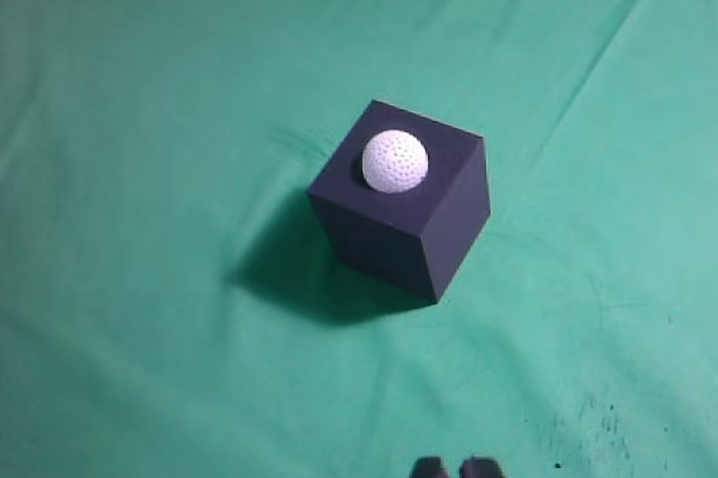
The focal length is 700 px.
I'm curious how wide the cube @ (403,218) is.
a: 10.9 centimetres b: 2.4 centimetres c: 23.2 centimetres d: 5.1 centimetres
a: 10.9 centimetres
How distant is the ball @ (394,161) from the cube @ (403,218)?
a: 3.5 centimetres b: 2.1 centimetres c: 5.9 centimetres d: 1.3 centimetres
a: 3.5 centimetres
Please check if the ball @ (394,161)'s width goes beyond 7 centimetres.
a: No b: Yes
a: No
